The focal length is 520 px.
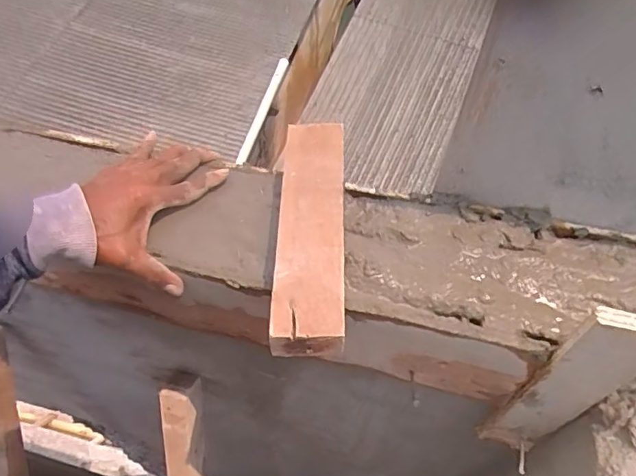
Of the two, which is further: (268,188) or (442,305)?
(268,188)

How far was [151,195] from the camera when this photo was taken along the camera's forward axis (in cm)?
47.0

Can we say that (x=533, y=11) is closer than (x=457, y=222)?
Yes

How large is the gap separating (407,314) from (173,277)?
20.8 cm

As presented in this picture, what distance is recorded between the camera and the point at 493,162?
1.575ft

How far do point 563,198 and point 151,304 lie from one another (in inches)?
16.21

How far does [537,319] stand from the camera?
0.45 m

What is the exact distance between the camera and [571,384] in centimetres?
45.2

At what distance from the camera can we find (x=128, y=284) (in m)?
0.51

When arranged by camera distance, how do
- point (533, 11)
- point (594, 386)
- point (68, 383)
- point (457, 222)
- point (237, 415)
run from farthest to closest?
1. point (68, 383)
2. point (237, 415)
3. point (457, 222)
4. point (594, 386)
5. point (533, 11)

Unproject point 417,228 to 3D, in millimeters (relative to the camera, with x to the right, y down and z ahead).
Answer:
(93, -9, 500)

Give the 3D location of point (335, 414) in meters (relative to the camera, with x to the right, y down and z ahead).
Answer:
(0.023, 0.246, 0.748)

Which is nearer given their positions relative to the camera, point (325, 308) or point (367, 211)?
point (325, 308)

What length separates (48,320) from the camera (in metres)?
0.73

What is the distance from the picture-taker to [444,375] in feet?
1.67

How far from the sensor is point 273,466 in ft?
3.66

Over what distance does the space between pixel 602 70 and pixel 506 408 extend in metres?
0.32

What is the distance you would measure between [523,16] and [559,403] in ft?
1.09

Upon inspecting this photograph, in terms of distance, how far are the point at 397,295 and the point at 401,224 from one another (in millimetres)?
75

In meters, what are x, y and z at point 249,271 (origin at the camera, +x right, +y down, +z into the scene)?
(-0.062, 0.030, 0.471)

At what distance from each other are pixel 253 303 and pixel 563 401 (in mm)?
289

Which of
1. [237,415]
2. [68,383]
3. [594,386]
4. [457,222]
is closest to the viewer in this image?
[594,386]

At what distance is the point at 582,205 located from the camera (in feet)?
1.60
